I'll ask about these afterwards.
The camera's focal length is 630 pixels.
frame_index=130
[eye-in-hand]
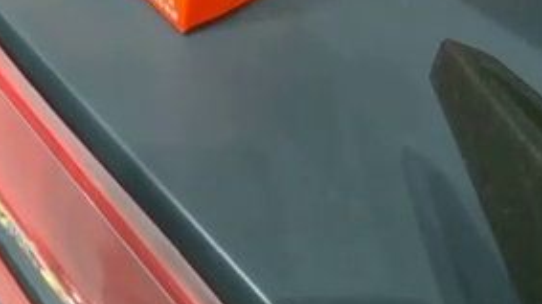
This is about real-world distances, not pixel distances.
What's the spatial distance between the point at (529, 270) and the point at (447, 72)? 4.0 centimeters
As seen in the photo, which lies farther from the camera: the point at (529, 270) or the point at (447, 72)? the point at (447, 72)
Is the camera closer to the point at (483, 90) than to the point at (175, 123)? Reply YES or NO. YES
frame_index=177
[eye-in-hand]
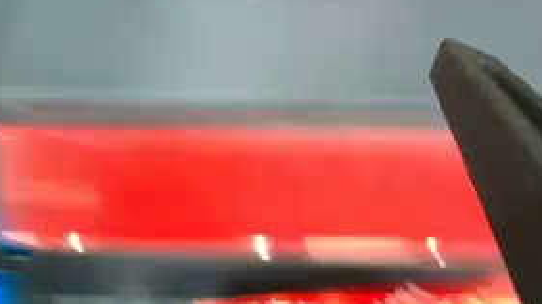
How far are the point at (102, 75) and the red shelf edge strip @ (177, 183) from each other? 4.0 centimeters
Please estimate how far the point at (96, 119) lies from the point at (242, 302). 31.2 centimeters
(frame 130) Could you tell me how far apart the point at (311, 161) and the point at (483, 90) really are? 8.4 centimeters
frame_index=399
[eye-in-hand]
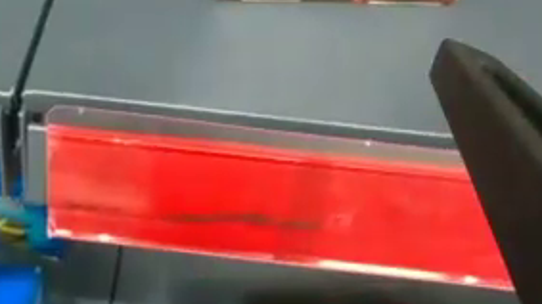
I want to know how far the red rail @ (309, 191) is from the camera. 20.3 centimeters
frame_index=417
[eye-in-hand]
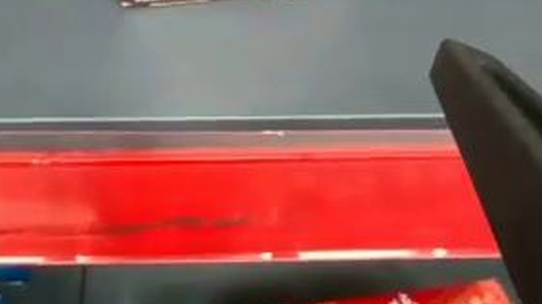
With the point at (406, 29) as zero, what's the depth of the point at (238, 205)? -3.2 centimeters
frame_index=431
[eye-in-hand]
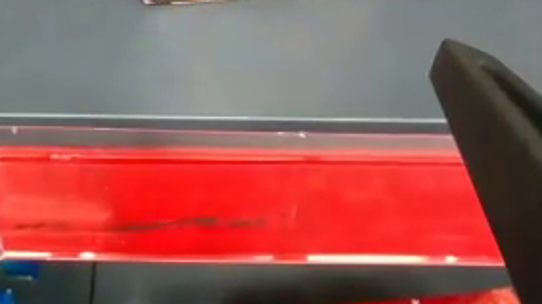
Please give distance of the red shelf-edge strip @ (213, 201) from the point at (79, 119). 5.0 centimeters
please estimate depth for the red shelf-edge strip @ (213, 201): 20.1 centimeters
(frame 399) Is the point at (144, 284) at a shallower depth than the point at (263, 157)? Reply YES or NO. NO
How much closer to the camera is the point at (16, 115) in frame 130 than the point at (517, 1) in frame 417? 6.2 centimeters
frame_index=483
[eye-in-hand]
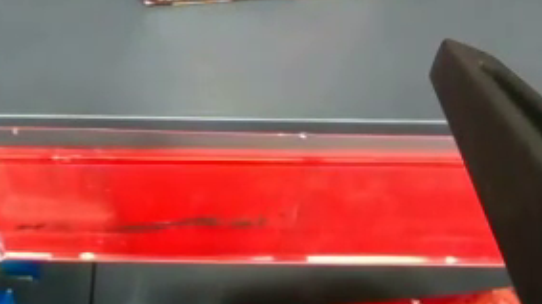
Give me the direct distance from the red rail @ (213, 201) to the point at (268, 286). 40.1 centimeters
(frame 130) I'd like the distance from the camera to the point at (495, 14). 24.3 centimeters
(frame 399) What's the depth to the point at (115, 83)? 20.0 centimeters
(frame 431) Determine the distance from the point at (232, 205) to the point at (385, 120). 5.5 centimeters
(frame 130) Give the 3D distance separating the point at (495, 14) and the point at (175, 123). 12.9 centimeters
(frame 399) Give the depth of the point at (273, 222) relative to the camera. 20.8 centimeters
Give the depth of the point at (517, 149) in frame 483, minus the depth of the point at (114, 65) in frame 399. -10.1 centimeters
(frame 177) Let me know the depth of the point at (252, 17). 21.1 centimeters
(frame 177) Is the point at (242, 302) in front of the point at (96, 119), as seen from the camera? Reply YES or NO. NO
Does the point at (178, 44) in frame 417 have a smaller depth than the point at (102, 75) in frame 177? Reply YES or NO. NO
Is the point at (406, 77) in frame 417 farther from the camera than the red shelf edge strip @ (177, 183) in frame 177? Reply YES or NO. YES
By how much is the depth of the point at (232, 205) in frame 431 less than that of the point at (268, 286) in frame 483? 38.6 centimeters
